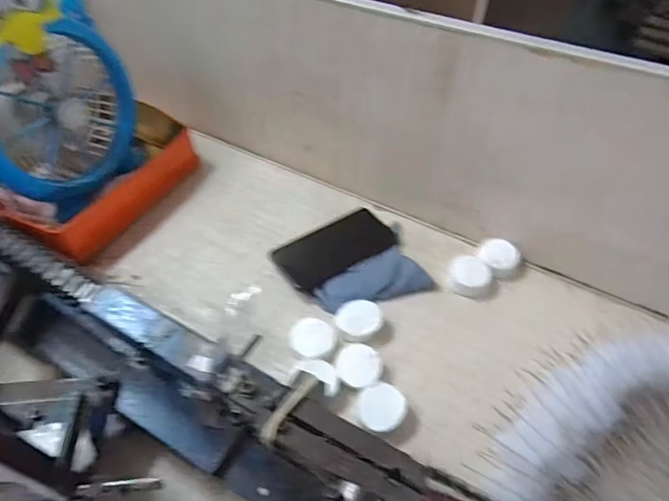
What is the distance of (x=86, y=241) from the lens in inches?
22.88

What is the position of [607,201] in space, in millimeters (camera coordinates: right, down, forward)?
(317, -57, 528)

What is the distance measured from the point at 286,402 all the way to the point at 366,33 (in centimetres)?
40.9

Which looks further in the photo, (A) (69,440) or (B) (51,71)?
(B) (51,71)

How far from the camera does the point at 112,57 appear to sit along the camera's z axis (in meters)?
0.625

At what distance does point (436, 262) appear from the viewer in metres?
0.589

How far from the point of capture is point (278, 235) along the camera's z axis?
0.636m

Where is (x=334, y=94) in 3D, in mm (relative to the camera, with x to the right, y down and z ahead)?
(0, -204, 595)

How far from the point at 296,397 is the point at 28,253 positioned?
0.898 ft

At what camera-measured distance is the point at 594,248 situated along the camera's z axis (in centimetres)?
55.1

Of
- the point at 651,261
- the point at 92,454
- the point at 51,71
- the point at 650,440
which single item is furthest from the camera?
the point at 51,71

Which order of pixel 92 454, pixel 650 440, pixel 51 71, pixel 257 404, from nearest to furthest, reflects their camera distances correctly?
pixel 257 404
pixel 92 454
pixel 650 440
pixel 51 71

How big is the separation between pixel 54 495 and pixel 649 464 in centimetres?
50.1

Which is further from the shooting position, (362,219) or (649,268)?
(362,219)

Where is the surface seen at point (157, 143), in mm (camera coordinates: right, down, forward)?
(-282, -170, 722)

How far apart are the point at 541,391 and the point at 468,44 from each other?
1.162 ft

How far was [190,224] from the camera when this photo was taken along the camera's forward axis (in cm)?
64.1

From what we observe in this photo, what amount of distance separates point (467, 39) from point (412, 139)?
0.434ft

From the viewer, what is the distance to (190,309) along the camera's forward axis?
543 millimetres

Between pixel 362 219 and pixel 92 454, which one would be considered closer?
pixel 92 454

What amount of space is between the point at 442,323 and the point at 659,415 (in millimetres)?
224

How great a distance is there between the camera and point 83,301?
37.2cm

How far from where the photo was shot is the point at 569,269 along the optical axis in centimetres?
57.5
